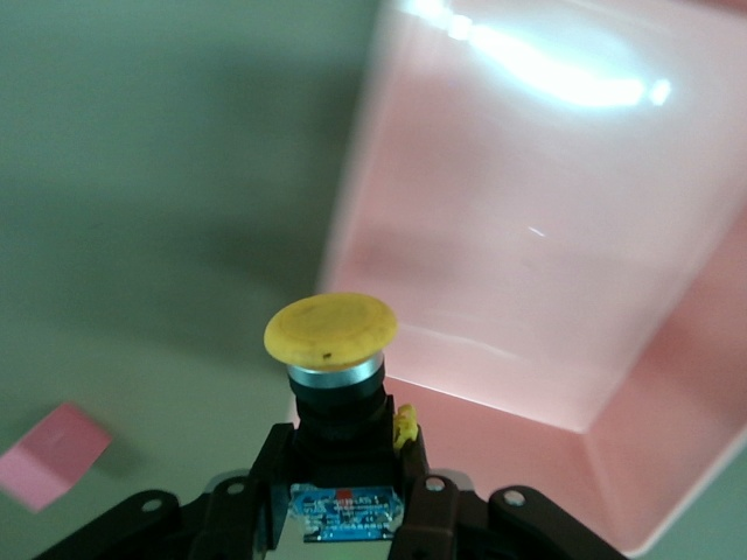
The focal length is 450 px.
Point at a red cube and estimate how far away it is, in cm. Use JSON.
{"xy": [53, 453], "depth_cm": 40.3}
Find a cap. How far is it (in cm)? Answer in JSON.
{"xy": [330, 330], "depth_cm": 13.0}
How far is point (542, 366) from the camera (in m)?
0.353
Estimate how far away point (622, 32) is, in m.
0.252
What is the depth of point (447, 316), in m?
0.344
